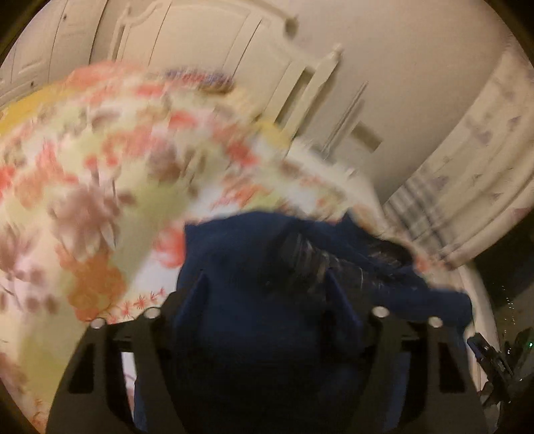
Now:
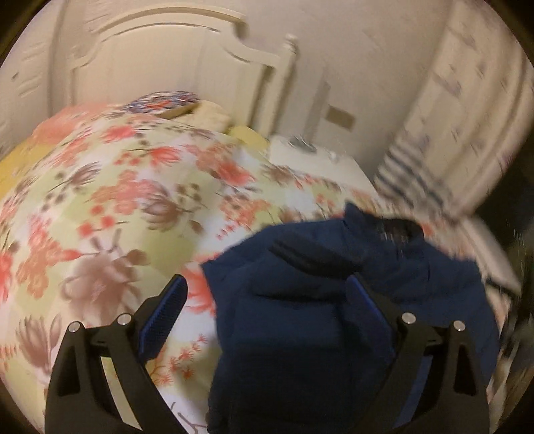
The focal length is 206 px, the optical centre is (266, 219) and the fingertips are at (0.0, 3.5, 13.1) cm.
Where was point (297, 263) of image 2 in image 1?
[272, 245]
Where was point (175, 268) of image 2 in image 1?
[159, 220]
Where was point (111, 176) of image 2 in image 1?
[129, 125]
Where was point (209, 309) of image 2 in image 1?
[178, 267]
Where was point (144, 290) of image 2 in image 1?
[123, 230]
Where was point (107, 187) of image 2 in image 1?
[122, 133]
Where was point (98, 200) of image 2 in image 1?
[110, 141]
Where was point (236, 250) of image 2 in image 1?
[221, 220]
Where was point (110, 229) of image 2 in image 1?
[112, 169]
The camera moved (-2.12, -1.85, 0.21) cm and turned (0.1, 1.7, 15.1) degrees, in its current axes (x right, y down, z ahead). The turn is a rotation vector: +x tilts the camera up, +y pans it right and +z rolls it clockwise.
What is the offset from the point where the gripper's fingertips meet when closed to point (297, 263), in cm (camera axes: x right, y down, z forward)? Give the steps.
Match in image 1: (272, 245)
Lens distortion: small
Corrected for the turn = (272, 245) rotated by (-0.1, -1.7, -15.1) degrees = (273, 244)
Parallax in x = 273 - 297 = -24 px
Pixels from centre = 273 - 266 = 7 px
Depth = (focal length × move right - pixels from centre × move ahead) / parallax = (206 × (-2.12) - 7 × 0.21) / (-24) = (-436.72 - 1.47) / (-24) = -438.19 / (-24) = 18.3 cm
Right of the camera = (x - centre x) × depth / focal length = (297 - 266) × 18.3 / 206 = 2.8 cm
Down from the camera = (y - centre y) × depth / focal length = (263 - 219) × 18.3 / 206 = 3.9 cm
Offset = (right, down, depth) - fingertips = (2.8, 3.9, 18.3) - (0.0, 3.5, 13.1) = (2.8, 0.4, 5.2) cm
Between the fingers? no
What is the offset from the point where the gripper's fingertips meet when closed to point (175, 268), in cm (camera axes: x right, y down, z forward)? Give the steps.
Match in image 1: (159, 220)
Lens distortion: too large to triangulate
Depth by eye ≈ 19.3 cm
Right of the camera ≈ -9.3 cm
Down from the camera ≈ 5.0 cm
Offset = (right, down, depth) - fingertips = (-9.3, 5.0, 19.3) - (0.0, 3.5, 13.1) = (-9.3, 1.5, 6.2) cm
Between the fingers? no
